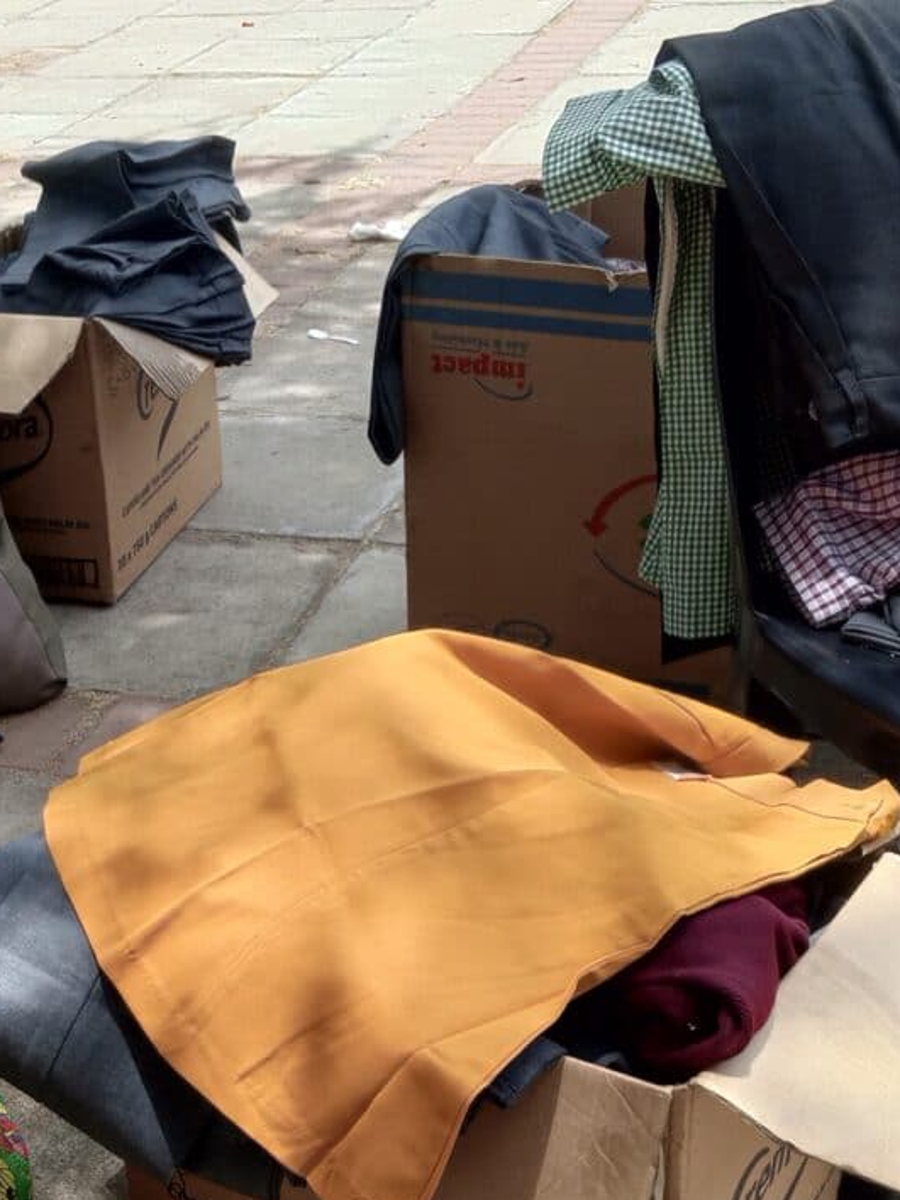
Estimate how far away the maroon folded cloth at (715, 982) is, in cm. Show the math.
Endpoints: (619, 1052), (808, 897)
True size ≈ 21.3 cm
Size in the image = √((808 - 619)² + (1052 - 897)²) = 244 px
Focal length ≈ 1830 px
Distance from the camera = focal length × true size / size in the image = 1830 × 21.3 / 244 = 159.8 cm
